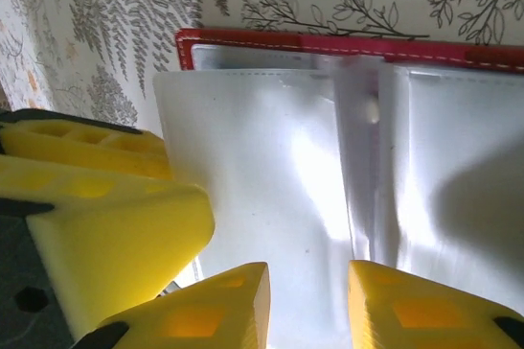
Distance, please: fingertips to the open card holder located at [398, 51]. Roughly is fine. ~6 cm
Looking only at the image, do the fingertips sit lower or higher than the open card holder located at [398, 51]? lower
